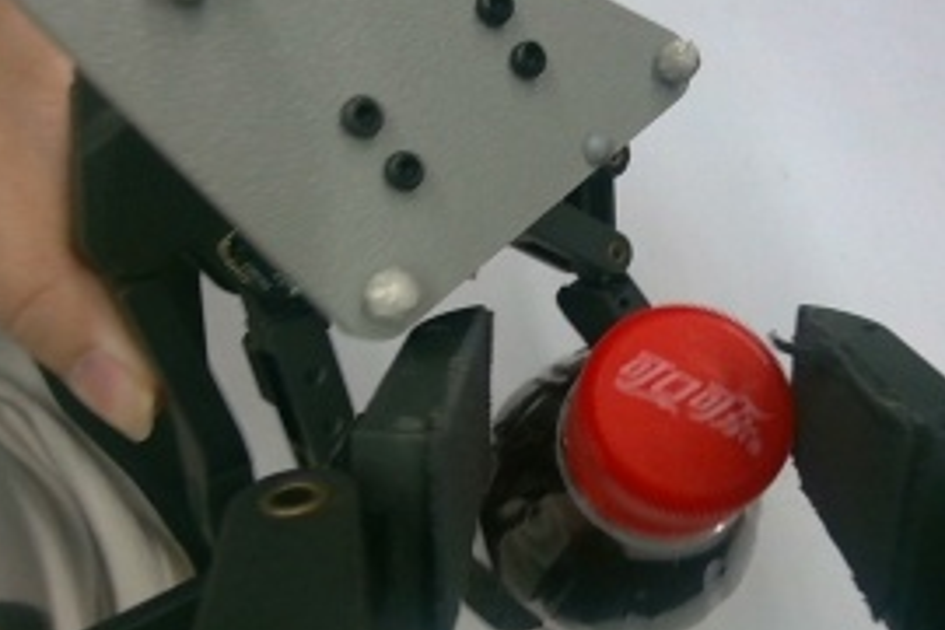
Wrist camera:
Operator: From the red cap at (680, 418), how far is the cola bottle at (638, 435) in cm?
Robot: 0.6cm.
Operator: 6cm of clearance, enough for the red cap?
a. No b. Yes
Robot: b. Yes
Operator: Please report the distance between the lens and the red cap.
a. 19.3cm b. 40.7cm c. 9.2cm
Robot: c. 9.2cm
